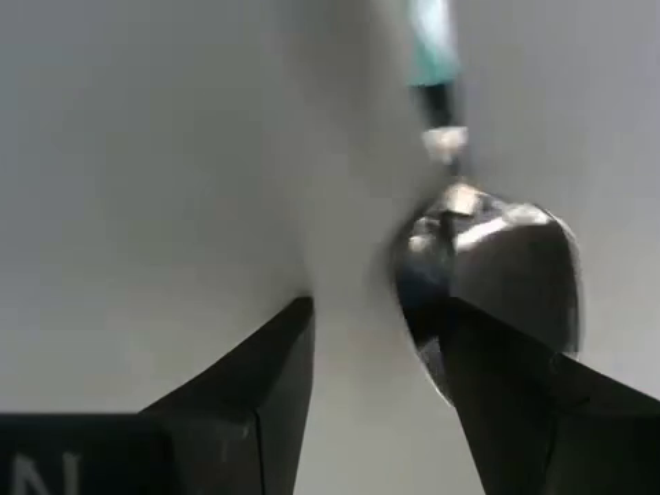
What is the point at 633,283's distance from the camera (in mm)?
113

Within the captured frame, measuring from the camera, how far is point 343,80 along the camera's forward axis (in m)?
0.07

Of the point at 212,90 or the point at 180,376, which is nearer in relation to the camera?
the point at 212,90

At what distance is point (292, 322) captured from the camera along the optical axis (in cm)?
8.9

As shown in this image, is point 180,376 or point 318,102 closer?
point 318,102

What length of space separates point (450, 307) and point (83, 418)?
8.2 centimetres

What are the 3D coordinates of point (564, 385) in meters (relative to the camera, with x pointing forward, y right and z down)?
(0.065, 0.035, 0.021)

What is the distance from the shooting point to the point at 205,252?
3.31 inches

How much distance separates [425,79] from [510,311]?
0.187 feet

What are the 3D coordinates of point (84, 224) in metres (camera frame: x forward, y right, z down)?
(0.077, -0.042, -0.004)

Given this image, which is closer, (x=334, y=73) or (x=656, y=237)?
(x=334, y=73)

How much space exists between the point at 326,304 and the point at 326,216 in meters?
0.02

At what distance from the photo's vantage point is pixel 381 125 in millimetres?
78

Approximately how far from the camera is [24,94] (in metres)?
0.07

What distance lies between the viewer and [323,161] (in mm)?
79

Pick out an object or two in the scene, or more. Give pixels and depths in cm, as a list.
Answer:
- spoon [499,281]: 9.8 cm
- handle [431,33]: 7.1 cm

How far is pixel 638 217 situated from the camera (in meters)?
0.10
